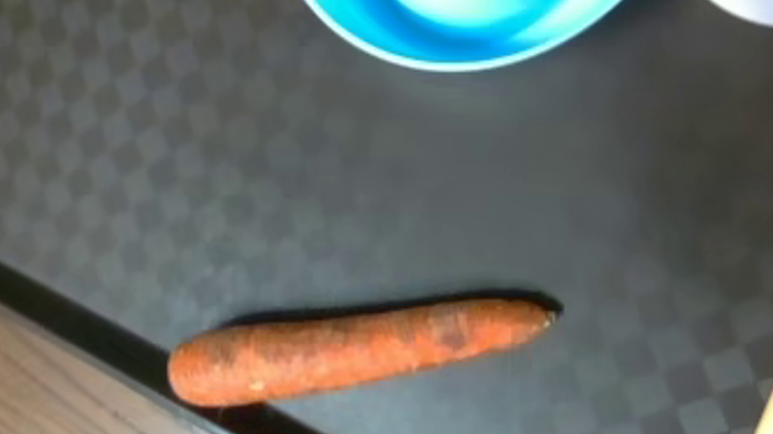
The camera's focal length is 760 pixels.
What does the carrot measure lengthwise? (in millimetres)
about 131 millimetres
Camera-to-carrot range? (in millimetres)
about 259 millimetres
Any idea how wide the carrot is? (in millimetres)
about 22 millimetres
